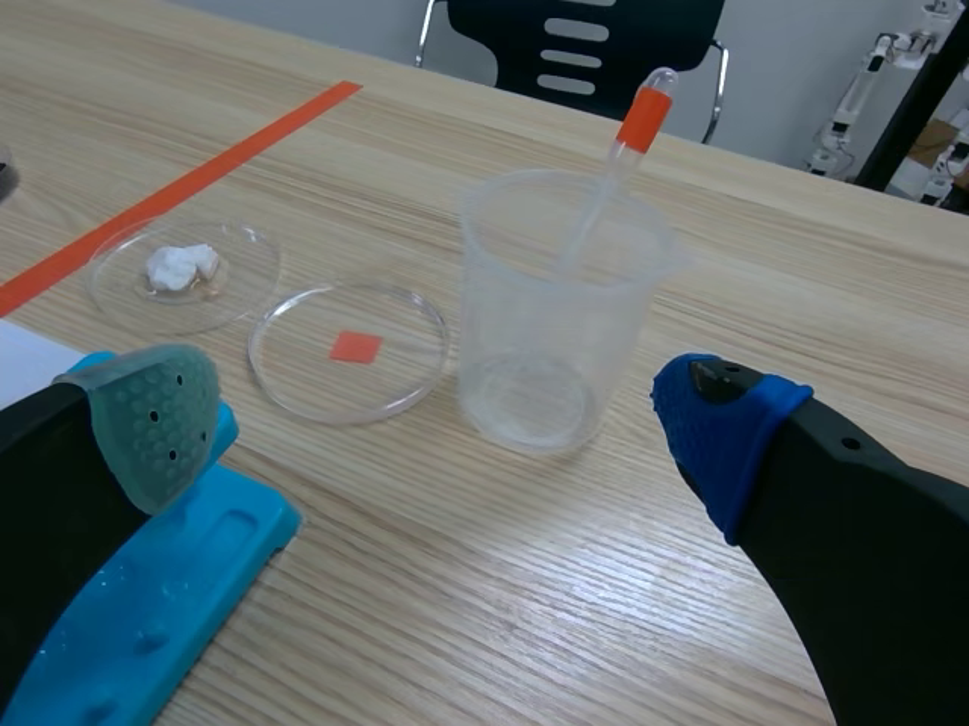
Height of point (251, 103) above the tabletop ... 0cm
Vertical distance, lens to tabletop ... 21cm
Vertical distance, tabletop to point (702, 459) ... 13cm
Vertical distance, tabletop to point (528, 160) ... 0cm
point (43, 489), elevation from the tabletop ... 13cm
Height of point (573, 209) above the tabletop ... 8cm
